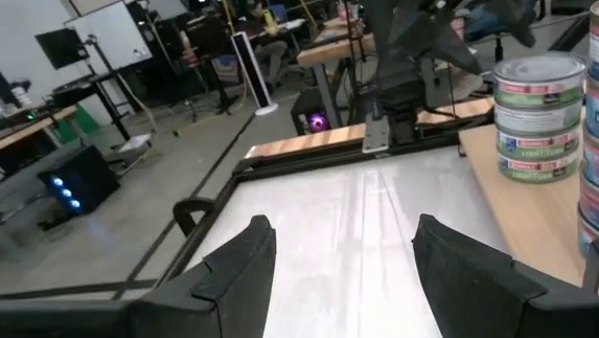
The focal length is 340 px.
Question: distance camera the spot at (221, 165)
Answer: 3.186 metres.

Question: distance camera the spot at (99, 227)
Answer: 2.913 metres.

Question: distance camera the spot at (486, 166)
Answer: 0.460 metres.

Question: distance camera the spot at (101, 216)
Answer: 3.118 metres.

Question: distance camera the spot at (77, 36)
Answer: 3.674 metres.

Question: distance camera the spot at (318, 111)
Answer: 2.329 metres.

